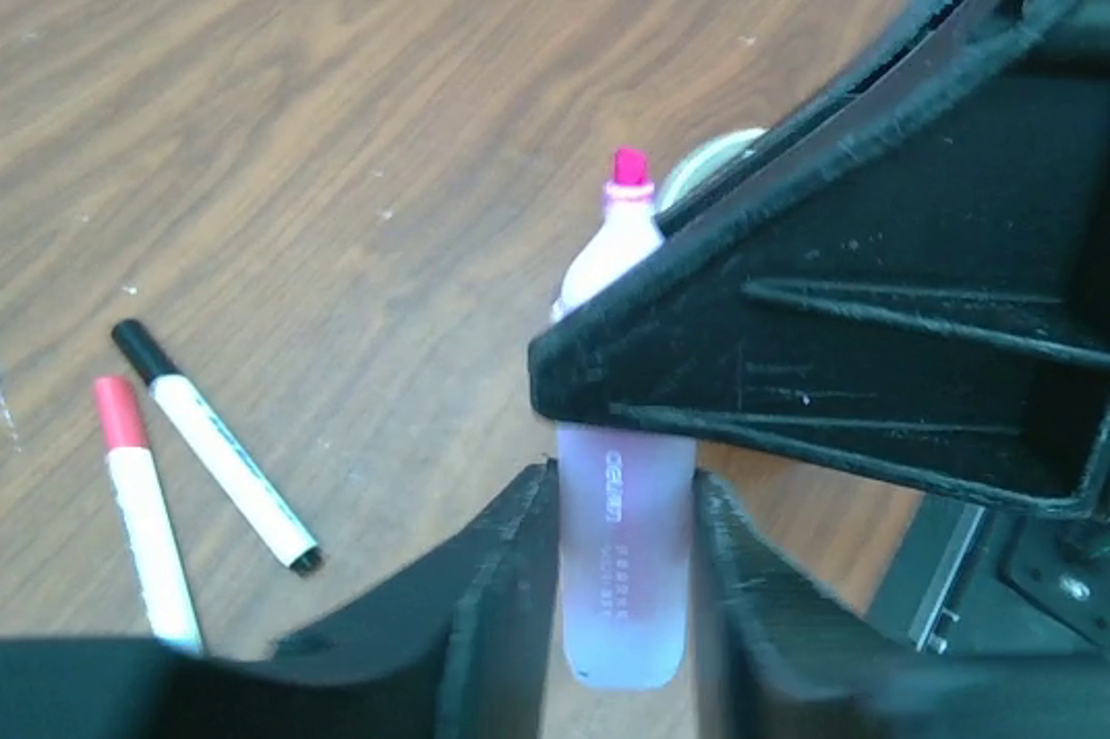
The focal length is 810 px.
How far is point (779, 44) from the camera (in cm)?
47.0
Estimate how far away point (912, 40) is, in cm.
11.5
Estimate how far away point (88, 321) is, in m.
0.32
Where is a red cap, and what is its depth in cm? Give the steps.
Pixel: (112, 394)
Edges: (111, 377), (126, 446)
Size in the image = sqrt((126 - 111)**2 + (446 - 377)**2) = 71 px
True size ~ 2.8 cm
Depth = focal length * true size / size in the image = 810 * 2.8 / 71 = 31.9 cm
